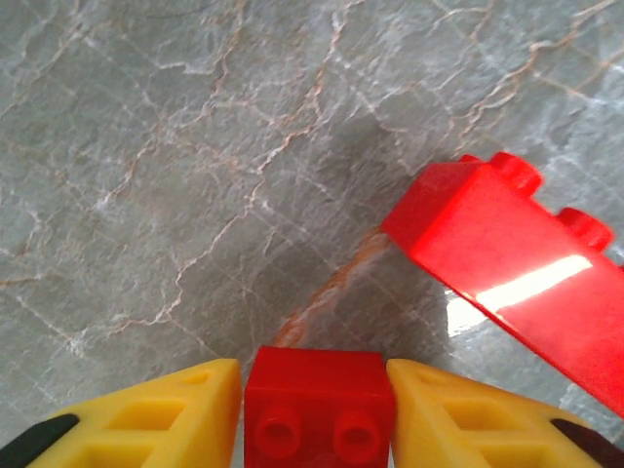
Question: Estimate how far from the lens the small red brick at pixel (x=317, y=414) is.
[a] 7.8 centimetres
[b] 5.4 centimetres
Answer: a

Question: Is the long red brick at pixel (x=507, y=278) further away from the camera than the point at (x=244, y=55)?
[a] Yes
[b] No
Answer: b

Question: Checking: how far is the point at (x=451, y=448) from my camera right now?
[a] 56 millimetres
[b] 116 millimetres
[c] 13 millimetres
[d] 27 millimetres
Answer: a

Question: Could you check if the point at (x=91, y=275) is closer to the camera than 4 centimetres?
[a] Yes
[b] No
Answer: b

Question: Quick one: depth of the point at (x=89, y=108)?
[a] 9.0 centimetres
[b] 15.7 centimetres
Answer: a

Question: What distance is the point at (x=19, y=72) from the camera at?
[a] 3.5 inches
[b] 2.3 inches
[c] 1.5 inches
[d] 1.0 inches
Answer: a

